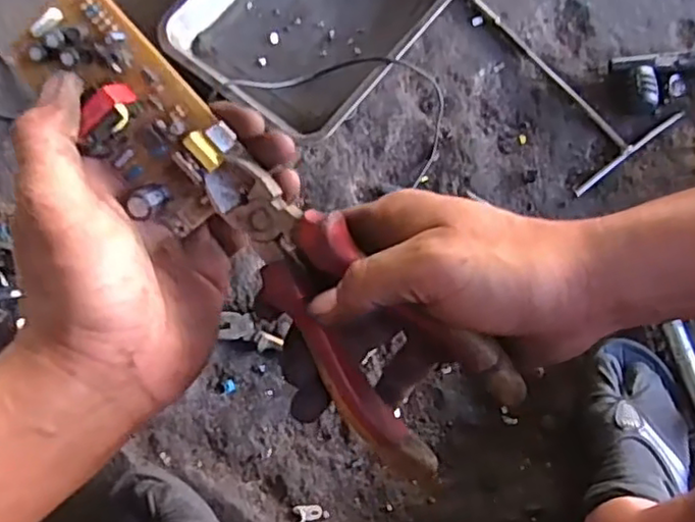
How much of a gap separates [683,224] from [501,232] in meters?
0.073

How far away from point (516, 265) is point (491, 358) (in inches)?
2.23

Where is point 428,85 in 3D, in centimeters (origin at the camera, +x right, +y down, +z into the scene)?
(10.6, -22.4, 84.8)

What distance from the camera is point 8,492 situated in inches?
10.66

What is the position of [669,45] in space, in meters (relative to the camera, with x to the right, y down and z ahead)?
(0.410, -0.275, 0.807)

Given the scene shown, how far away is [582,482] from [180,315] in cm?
54.4

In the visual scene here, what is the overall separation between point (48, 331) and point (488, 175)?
24.45 inches

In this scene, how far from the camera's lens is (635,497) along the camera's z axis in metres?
0.580

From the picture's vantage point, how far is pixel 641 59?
0.798 meters

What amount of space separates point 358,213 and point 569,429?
505 millimetres

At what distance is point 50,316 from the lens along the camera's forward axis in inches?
10.87

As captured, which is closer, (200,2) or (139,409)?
(139,409)

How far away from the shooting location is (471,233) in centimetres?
27.2

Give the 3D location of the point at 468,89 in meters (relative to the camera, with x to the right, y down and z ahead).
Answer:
(0.158, -0.221, 0.850)

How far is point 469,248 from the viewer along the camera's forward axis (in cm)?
26.4

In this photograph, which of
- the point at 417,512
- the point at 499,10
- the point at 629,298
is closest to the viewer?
the point at 629,298

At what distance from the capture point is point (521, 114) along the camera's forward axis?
830 millimetres

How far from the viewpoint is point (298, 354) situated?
1.075 feet

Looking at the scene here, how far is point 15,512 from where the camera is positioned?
274 millimetres

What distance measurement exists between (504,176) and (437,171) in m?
0.084

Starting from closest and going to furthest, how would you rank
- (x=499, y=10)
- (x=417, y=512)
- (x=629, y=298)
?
(x=629, y=298)
(x=417, y=512)
(x=499, y=10)

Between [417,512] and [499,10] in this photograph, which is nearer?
[417,512]
